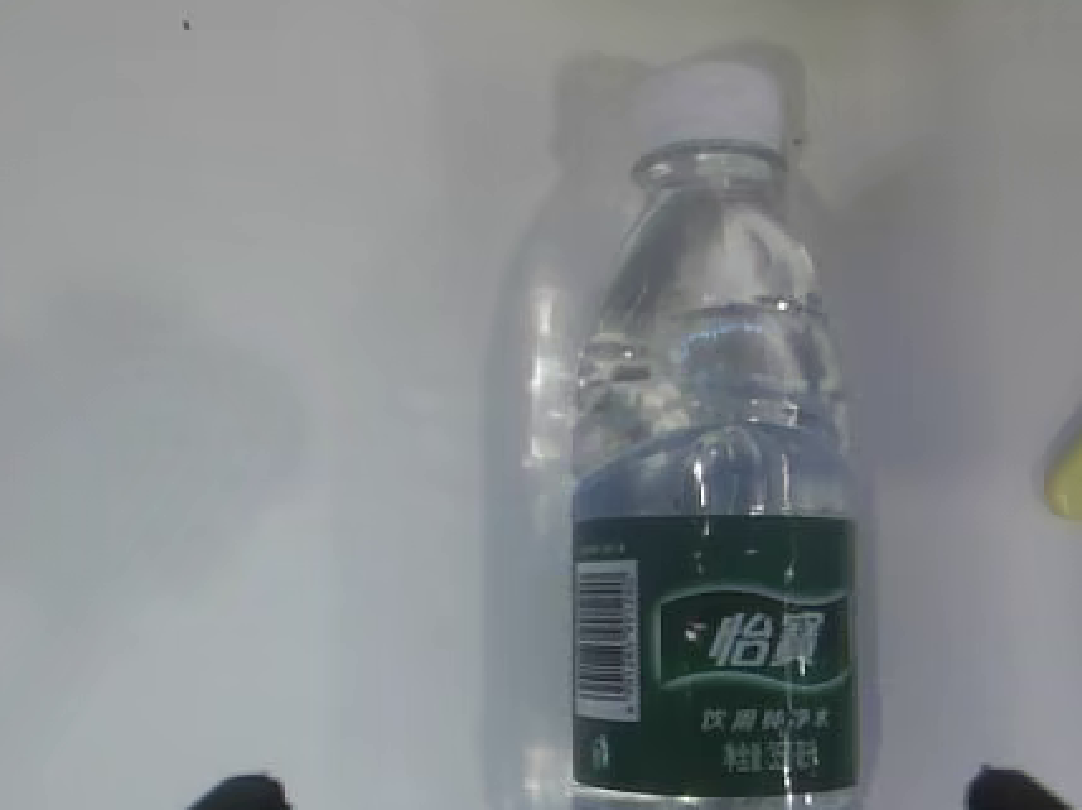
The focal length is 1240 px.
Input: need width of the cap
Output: 1.6 centimeters
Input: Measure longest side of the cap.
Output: 3.1 centimeters
